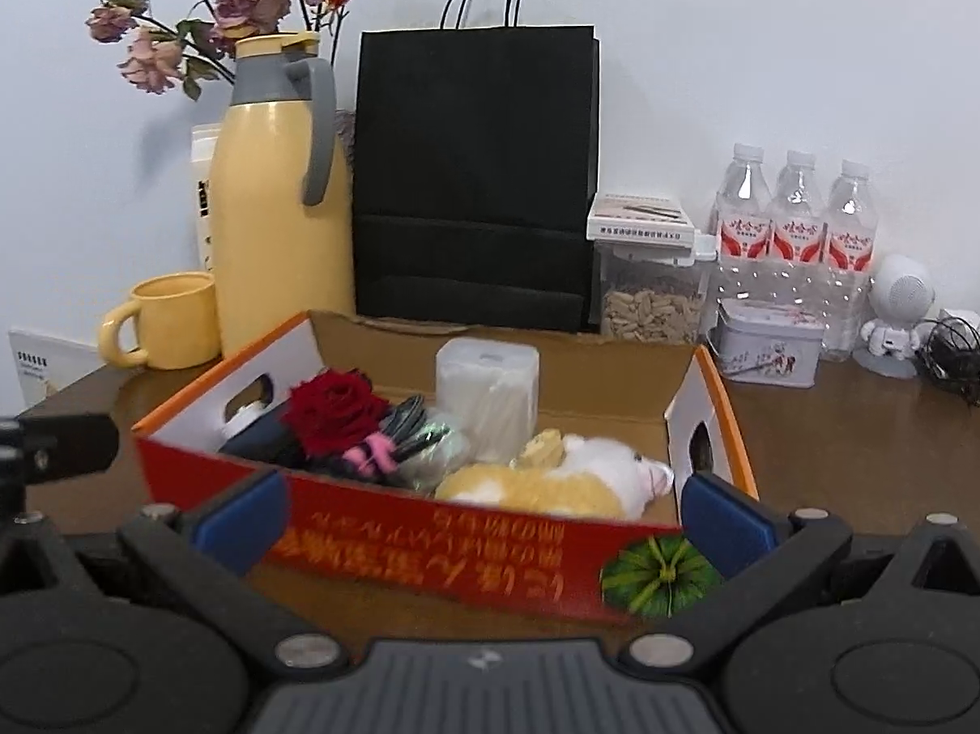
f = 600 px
To grasp the red rose near (330, 411), what opening width is needed? A rough figure will do.
5 centimetres.

What depth would a depth sensor at the camera report for the box near (762, 341)? A rough figure will do.
53 centimetres.

what is distance of the red rose near (330, 411) to the camera
A rough figure will do.
32 centimetres.

